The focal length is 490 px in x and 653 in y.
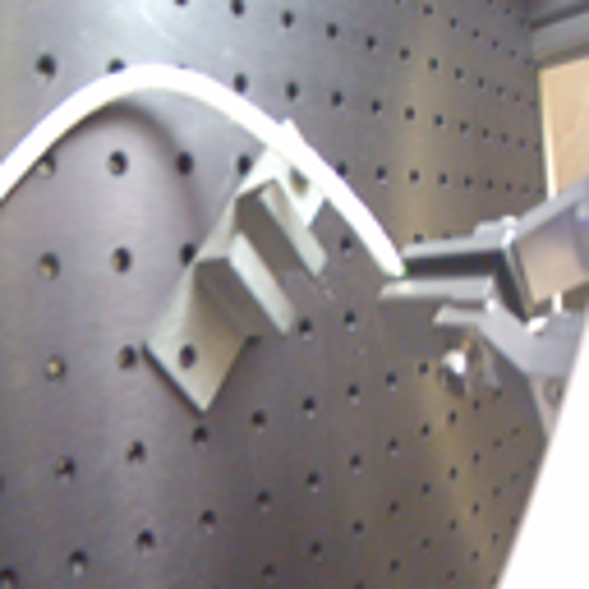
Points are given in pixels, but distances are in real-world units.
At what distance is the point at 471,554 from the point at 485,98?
0.22 m

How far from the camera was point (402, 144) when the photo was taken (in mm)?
236

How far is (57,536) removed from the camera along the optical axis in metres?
0.14

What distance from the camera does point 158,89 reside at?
0.15m

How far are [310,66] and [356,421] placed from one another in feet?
0.40

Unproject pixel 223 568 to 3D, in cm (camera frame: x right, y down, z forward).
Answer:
(-2.9, 7.9, 17.6)

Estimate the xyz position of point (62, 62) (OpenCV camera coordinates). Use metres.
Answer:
(-0.078, -0.059, 0.140)

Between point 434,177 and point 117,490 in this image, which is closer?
point 117,490

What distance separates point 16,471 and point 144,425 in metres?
0.05

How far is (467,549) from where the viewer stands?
27.4 cm

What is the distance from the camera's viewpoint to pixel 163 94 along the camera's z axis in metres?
0.16

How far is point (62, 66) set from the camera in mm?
140

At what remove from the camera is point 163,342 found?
15.9 centimetres

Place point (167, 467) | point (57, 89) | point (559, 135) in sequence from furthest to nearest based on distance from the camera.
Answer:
point (559, 135) → point (167, 467) → point (57, 89)

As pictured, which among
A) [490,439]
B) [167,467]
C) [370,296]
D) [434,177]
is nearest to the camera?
[167,467]

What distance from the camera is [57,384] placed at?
14.1 cm

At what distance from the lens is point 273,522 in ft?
0.62

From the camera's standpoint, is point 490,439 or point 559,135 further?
point 559,135

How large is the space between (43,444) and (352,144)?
6.20 inches

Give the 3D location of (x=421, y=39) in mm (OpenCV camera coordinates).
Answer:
(67, -108, 247)

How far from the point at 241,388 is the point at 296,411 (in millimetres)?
27

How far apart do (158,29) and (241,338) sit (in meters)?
0.09

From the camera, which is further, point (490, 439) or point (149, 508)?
point (490, 439)
